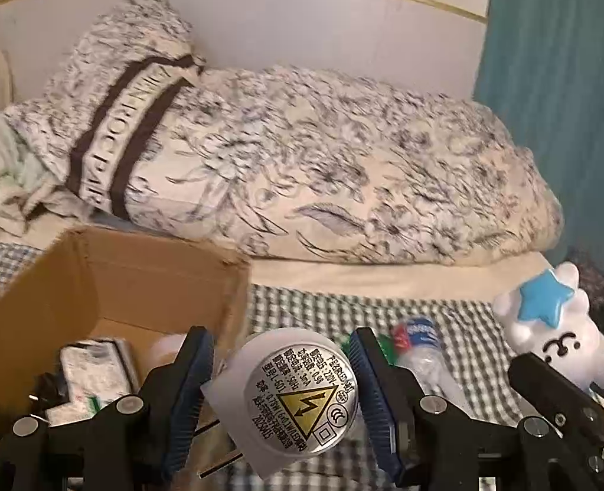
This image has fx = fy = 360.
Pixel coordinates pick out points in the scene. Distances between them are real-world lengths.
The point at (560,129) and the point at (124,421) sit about 67.7 in from each other.
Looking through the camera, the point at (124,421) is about 2.7 in away.
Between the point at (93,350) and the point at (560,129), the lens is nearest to the point at (93,350).
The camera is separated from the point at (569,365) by 4.8 in.
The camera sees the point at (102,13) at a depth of 40.7 in.
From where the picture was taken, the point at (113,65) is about 23.1 in away.
